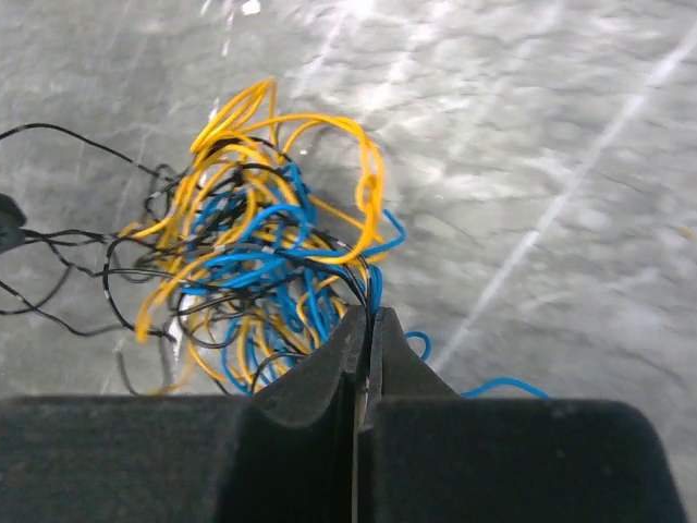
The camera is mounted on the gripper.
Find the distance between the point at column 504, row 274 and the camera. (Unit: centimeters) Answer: Maybe 16.5cm.
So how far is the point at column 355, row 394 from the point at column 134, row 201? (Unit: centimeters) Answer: I get 17.6cm.
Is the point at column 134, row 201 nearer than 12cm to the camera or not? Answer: No.
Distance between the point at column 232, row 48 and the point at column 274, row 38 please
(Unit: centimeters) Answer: Straight line: 1.9cm.
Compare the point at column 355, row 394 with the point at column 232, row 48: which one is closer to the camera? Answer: The point at column 355, row 394 is closest.
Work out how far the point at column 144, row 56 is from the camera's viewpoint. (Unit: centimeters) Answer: Roughly 20.9cm.
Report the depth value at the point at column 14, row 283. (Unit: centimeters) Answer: About 25.2cm from the camera.
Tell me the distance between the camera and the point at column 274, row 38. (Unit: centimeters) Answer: That's 18.7cm.
